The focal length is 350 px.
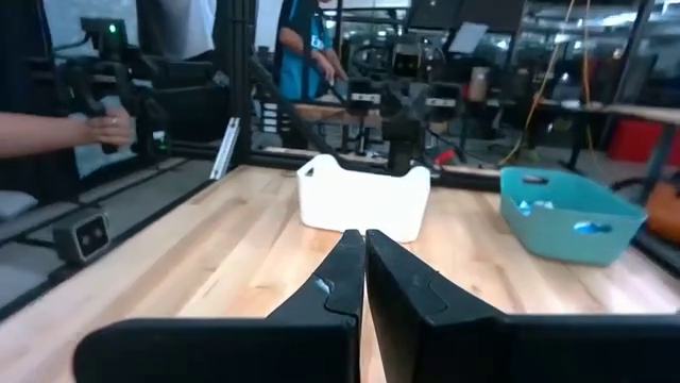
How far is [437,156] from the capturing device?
0.762 m

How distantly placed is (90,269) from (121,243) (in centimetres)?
6.1

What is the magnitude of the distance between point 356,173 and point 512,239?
27.2cm

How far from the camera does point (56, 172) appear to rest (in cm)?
236.3

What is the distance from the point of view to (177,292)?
1.199 feet

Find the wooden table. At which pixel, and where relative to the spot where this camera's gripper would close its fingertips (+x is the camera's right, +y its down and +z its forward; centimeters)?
(230, 255), offset (-14.7, 6.5, 32.9)

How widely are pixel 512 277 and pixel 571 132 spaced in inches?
159.51

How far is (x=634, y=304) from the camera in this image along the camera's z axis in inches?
15.60

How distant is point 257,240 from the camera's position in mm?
478

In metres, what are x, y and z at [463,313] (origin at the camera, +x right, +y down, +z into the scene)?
(0.022, 0.021, 0.060)

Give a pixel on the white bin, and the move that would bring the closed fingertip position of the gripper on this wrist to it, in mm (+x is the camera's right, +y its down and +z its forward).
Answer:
(364,202), offset (28, -1, 378)

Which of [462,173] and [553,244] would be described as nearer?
[553,244]

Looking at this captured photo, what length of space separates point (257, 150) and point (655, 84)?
4.220 meters

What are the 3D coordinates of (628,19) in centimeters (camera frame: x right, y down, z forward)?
(275.9, -161.0, 325.2)

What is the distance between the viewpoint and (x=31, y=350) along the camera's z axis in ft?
0.934

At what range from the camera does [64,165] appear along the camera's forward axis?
242.0cm

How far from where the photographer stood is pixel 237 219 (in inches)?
21.01

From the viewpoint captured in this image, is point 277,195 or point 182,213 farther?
point 277,195

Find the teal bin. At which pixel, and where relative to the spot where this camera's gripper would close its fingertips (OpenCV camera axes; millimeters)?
[575, 213], offset (295, 12, 331)

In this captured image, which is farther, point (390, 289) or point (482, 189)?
point (482, 189)
